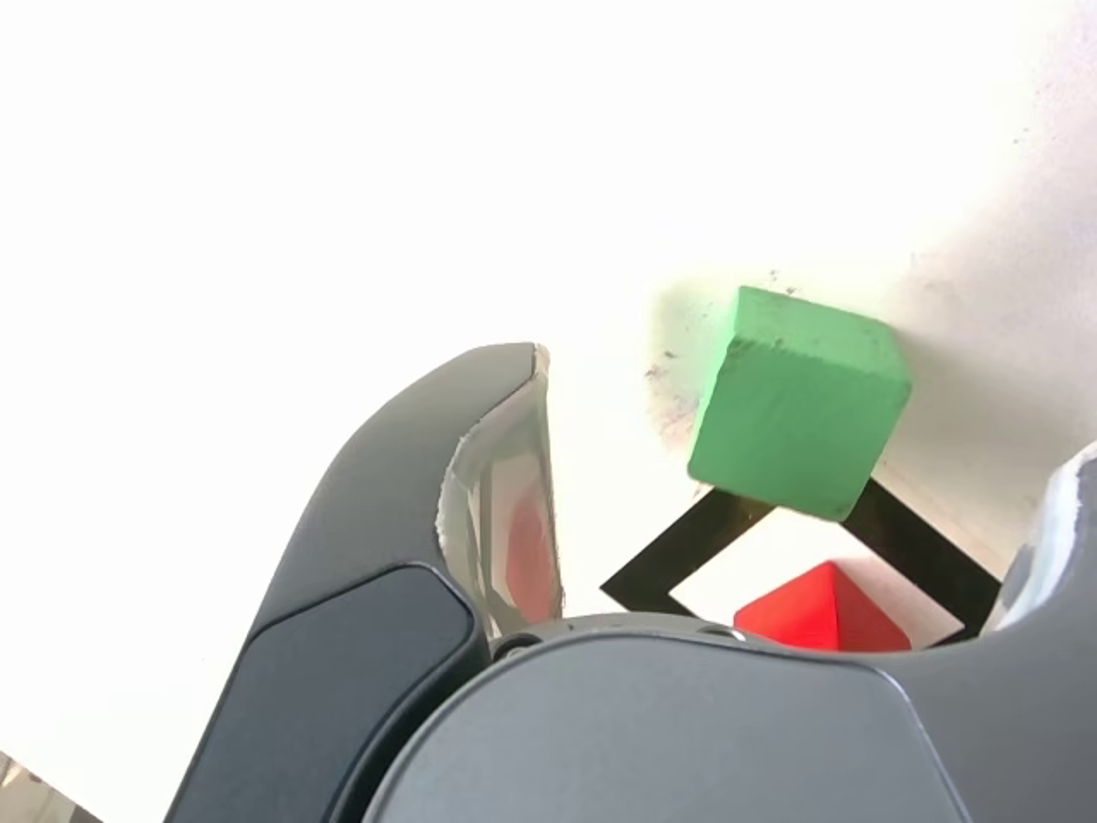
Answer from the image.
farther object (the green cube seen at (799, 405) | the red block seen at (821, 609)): the red block
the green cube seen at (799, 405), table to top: 4.1 cm
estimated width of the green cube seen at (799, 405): 4.1 cm
